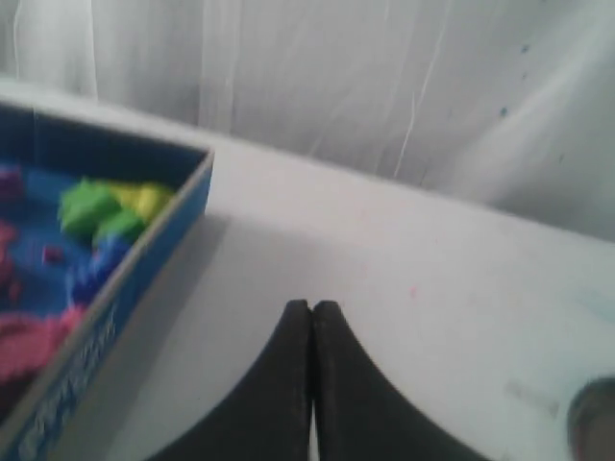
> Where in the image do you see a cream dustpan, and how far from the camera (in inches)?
no cream dustpan in this image
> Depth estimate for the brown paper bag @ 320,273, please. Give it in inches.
no brown paper bag visible
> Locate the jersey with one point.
jersey not visible
